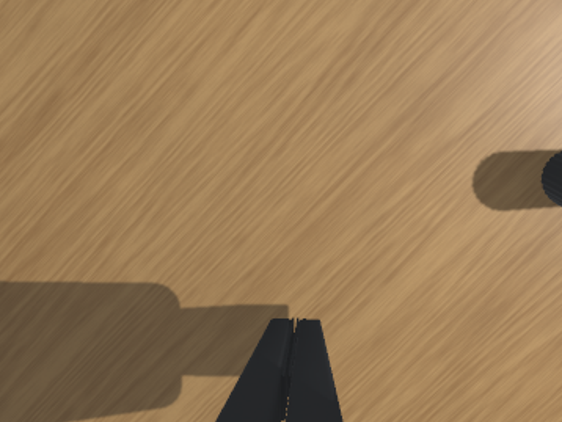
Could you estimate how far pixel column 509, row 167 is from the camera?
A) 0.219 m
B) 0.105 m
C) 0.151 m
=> C) 0.151 m
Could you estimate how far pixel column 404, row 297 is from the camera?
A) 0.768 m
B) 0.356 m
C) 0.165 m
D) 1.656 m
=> C) 0.165 m
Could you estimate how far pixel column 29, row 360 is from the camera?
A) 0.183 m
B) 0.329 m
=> A) 0.183 m
